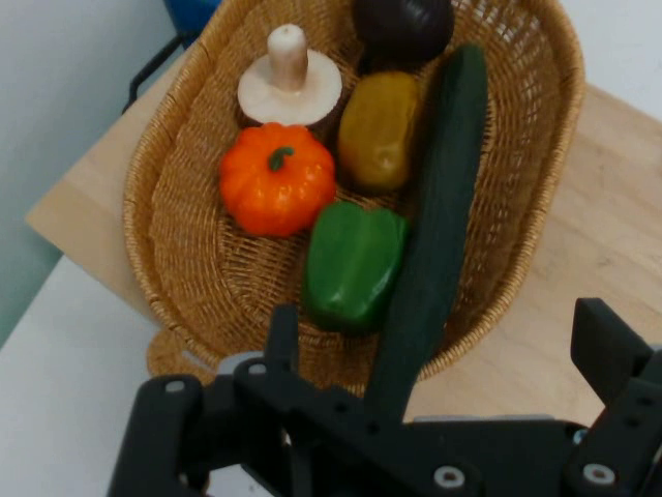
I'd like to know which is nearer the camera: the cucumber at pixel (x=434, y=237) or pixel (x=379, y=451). Pixel (x=379, y=451)
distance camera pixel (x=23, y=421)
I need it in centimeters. ~42.9 cm
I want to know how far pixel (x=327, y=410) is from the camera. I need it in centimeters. ~11.5 cm
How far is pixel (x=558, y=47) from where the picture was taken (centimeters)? ~44.7 cm
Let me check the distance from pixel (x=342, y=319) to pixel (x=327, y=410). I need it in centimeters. ~26.9 cm
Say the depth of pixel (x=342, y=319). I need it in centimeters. ~38.3 cm
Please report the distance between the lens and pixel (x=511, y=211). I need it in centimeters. ~43.7 cm
